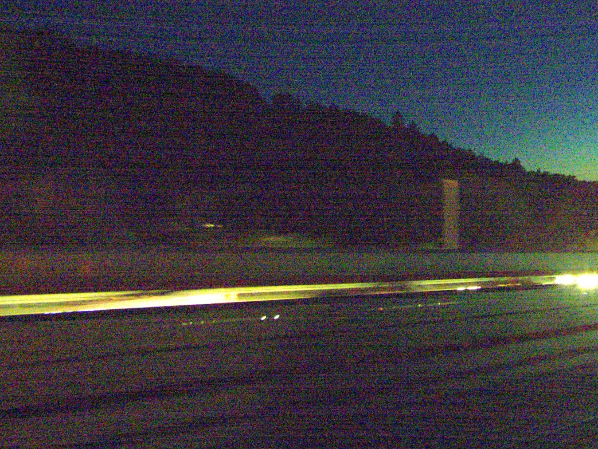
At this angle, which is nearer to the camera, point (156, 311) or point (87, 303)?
point (156, 311)

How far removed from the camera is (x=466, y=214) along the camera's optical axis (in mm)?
56196

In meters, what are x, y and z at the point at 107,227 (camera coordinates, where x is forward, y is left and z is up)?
(74.73, 30.98, -0.55)

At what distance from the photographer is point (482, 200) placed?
58.4 metres

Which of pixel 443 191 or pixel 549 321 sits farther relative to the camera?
pixel 443 191

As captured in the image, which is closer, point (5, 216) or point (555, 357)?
point (555, 357)

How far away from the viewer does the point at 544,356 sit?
11.9ft

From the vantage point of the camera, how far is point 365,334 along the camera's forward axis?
274 cm

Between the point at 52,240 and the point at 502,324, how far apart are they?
3127 inches

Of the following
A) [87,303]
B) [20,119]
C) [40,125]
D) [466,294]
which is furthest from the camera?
[40,125]

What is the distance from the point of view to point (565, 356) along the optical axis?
3664 mm

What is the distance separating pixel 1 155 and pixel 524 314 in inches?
1618

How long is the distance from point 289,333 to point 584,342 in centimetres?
303

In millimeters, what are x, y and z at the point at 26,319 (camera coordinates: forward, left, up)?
(2066, 1210, -409)

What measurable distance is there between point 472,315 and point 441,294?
0.31 meters

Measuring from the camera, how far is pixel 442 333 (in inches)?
119

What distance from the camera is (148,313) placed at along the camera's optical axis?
228 centimetres

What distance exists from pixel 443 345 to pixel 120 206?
87.1 metres

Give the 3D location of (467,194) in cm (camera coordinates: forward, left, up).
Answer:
(6111, -2437, 419)

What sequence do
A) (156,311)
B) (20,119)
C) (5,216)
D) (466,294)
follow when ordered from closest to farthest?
(156,311) → (466,294) → (20,119) → (5,216)

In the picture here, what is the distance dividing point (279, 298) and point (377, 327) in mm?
786

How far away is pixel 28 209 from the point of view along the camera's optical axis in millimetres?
80269

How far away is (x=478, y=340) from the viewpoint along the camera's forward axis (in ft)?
10.4
